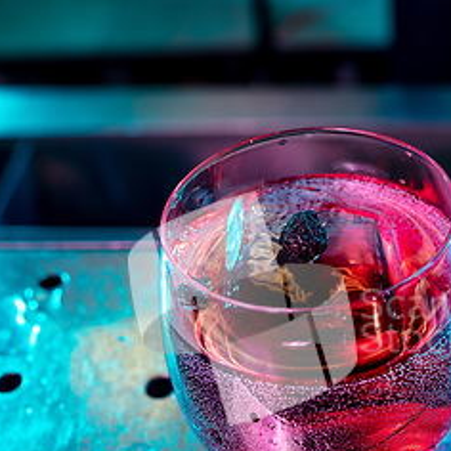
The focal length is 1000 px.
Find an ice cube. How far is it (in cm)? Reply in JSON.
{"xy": [356, 249], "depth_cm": 27.0}
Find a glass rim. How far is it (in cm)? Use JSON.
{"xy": [293, 134], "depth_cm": 28.1}
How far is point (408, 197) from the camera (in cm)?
28.8
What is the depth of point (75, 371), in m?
0.315
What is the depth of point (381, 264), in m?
0.272
